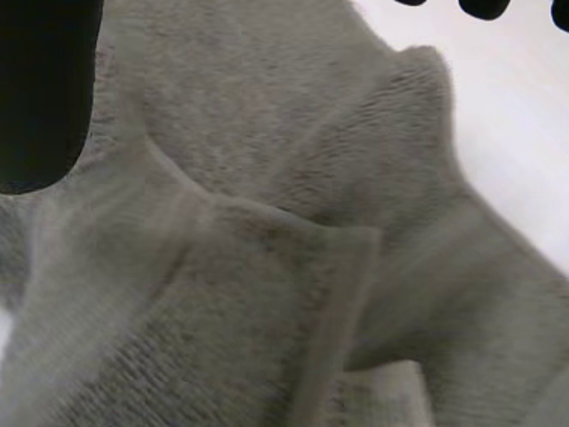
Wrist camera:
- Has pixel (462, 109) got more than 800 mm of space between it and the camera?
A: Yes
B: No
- B: No
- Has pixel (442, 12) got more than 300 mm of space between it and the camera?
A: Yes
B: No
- A: Yes
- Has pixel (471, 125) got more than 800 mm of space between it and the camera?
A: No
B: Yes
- A: No
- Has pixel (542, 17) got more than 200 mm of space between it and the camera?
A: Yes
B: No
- A: Yes
